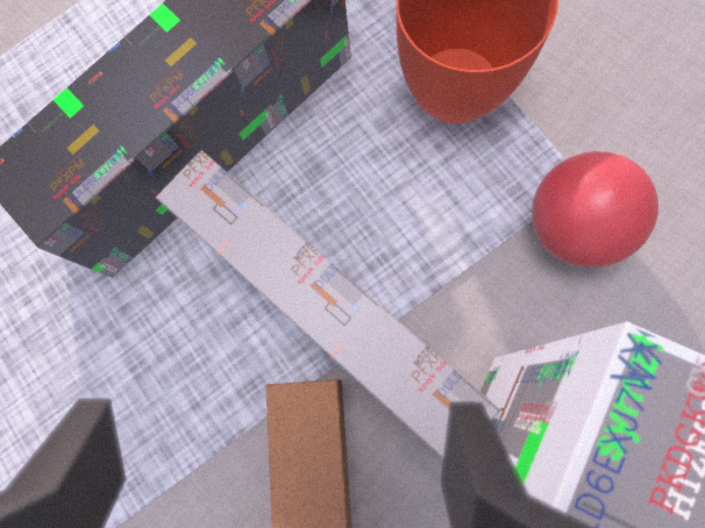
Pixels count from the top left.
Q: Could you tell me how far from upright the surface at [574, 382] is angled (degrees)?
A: approximately 0°
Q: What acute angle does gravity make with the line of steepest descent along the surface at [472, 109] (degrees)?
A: approximately 9°
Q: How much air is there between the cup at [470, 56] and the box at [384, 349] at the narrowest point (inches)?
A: approximately 4.5 inches
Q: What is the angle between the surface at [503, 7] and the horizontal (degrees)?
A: approximately 81°
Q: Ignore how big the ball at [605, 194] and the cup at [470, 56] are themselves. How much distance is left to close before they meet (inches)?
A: approximately 2.0 inches
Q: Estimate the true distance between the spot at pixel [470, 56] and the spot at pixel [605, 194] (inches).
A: approximately 5.8 inches
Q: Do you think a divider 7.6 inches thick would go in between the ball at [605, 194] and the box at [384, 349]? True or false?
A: false
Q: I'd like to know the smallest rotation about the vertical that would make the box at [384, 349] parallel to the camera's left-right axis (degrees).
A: approximately 42°
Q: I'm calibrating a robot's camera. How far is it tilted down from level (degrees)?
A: approximately 77°
